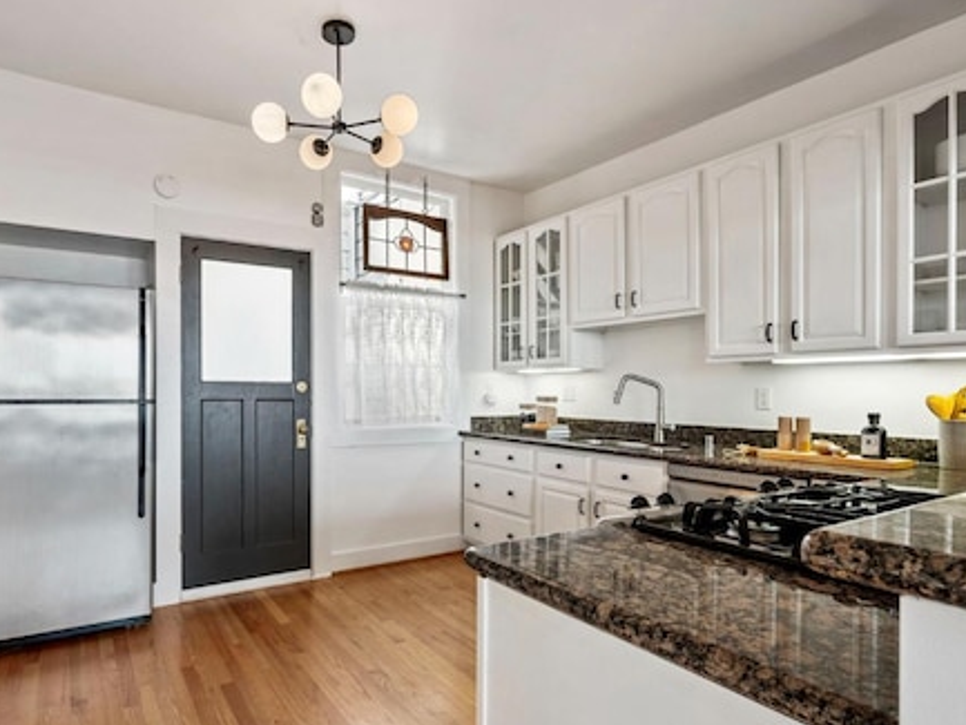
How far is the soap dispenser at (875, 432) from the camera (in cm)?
257.0
